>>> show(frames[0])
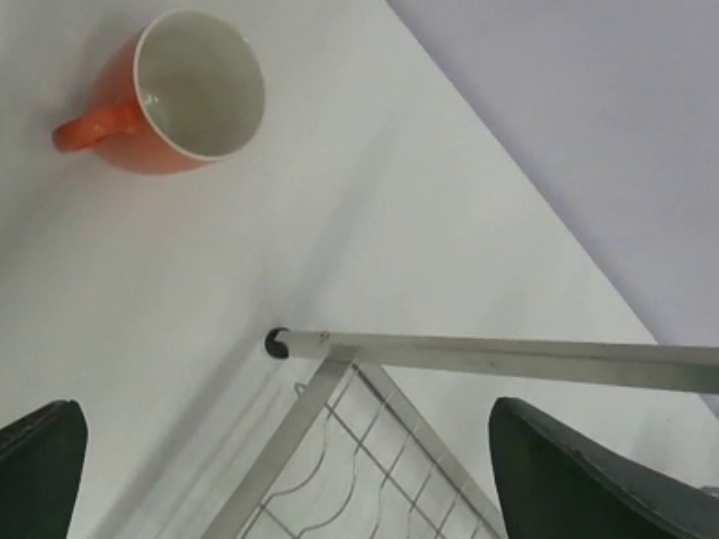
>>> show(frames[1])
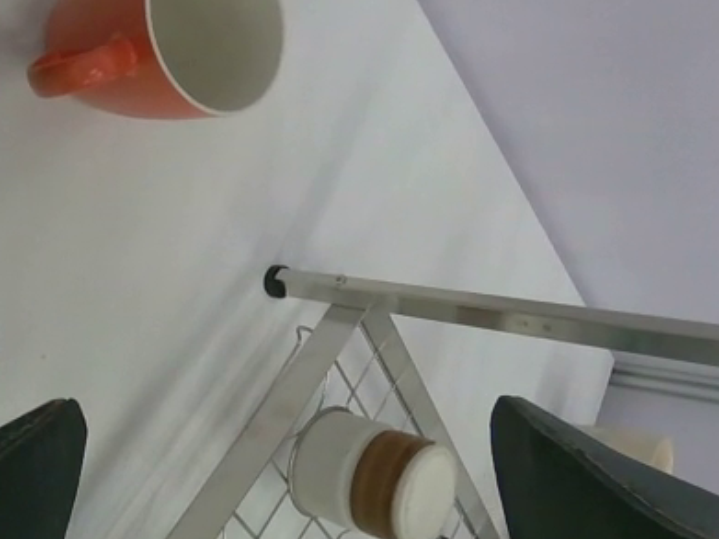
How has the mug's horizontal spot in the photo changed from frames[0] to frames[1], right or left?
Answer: right
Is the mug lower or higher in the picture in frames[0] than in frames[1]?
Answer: higher
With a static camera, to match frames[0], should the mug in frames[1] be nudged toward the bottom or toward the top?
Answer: toward the top
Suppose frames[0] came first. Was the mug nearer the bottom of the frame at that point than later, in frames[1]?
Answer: no
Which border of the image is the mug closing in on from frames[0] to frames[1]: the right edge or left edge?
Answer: right edge
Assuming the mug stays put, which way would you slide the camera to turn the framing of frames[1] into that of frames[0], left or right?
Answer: right
